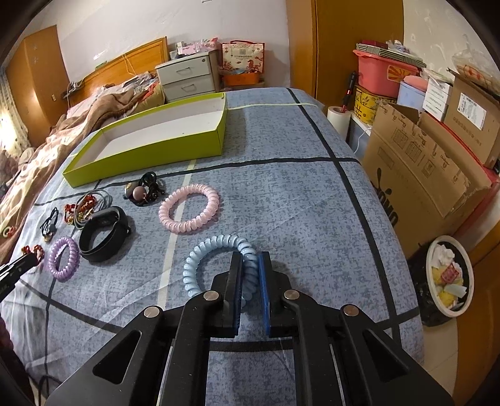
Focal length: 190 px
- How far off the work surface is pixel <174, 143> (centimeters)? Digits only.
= 2.5
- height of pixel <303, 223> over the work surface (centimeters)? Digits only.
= 0.0
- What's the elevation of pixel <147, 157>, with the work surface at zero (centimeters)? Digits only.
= 1.6
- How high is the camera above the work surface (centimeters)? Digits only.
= 12.1
